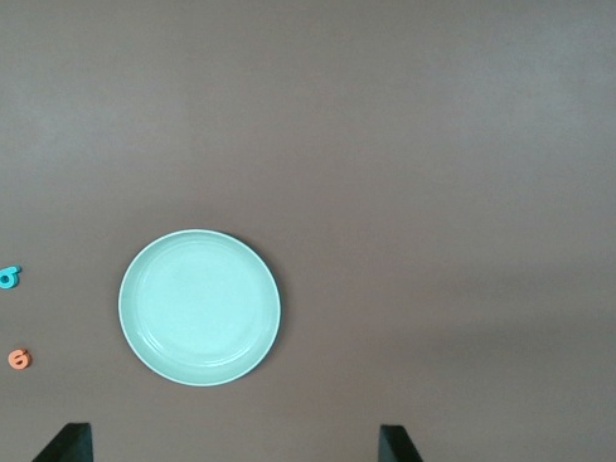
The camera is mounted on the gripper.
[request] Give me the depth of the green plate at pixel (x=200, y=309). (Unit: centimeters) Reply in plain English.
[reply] It's about 60 centimetres away.
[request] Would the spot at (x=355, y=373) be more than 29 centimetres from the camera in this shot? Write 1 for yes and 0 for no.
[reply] 1
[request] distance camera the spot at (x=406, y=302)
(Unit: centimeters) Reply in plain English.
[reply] 62 centimetres.
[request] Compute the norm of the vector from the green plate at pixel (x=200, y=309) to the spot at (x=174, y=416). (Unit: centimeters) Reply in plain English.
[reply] Roughly 16 centimetres in a straight line.
